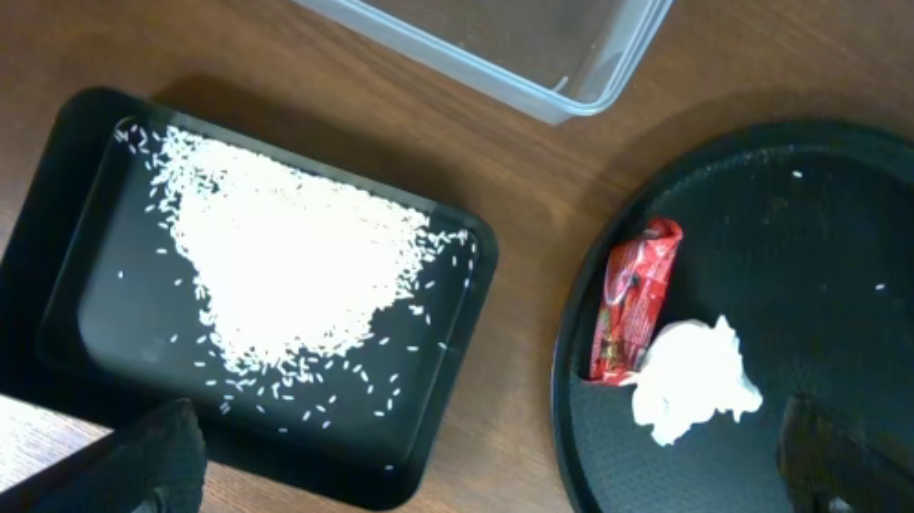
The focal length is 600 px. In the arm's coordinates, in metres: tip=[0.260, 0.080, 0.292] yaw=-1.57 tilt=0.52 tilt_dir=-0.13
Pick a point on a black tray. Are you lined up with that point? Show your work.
Black tray: at (74, 352)
Going straight down, the gripper lands at: (459, 294)
Error right in the image: about -0.243 m
Error up in the image: about -0.039 m
Image right, in the arm's axes = (cos(yaw), sin(yaw)) = (cos(-1.57), sin(-1.57)) = (0.001, -1.000)
Image up, in the arm's axes = (-sin(yaw), cos(yaw)) = (1.000, 0.001)
Move = error right * image right + error up * image up = -0.243 * (0.001, -1.000) + (-0.039) * (1.000, 0.001) = (-0.039, 0.243) m
Goal = tip + move = (0.260, 0.080) + (-0.039, 0.243) = (0.221, 0.323) m
Length of the move = sqrt((-0.039)^2 + 0.243^2) = 0.246 m
Lined up (within 0.02 m)? 0.246 >= 0.02, so no
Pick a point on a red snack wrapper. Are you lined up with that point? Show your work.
Red snack wrapper: at (631, 301)
Going straight down, the gripper lands at: (459, 294)
Error right in the image: about 0.107 m
Error up in the image: about -0.002 m
Image right, in the arm's axes = (cos(yaw), sin(yaw)) = (cos(-1.57), sin(-1.57)) = (0.001, -1.000)
Image up, in the arm's axes = (-sin(yaw), cos(yaw)) = (1.000, 0.001)
Move = error right * image right + error up * image up = 0.107 * (0.001, -1.000) + (-0.002) * (1.000, 0.001) = (-0.002, -0.107) m
Goal = tip + move = (0.260, 0.080) + (-0.002, -0.107) = (0.258, -0.027) m
Length of the move = sqrt((-0.002)^2 + (-0.107)^2) = 0.107 m
Lined up (within 0.02 m)? 0.107 >= 0.02, so no
